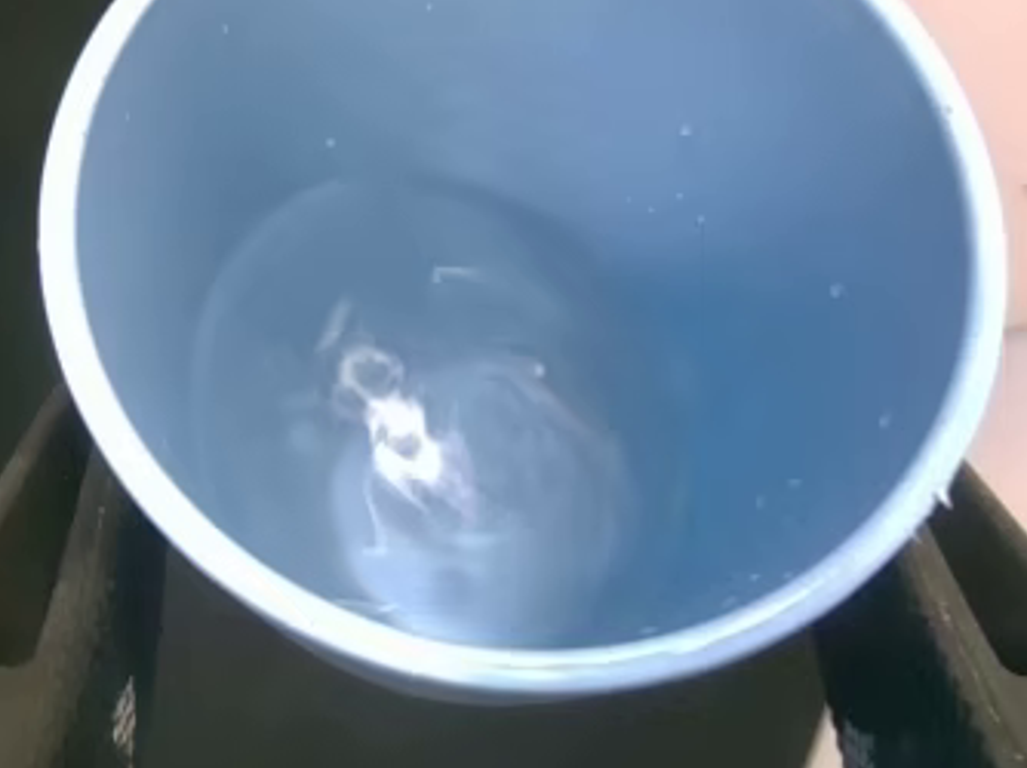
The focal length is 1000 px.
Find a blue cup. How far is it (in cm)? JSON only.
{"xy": [524, 250], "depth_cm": 13.2}
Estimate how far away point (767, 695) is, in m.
0.432
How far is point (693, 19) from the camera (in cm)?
10.3
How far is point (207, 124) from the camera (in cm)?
10.3
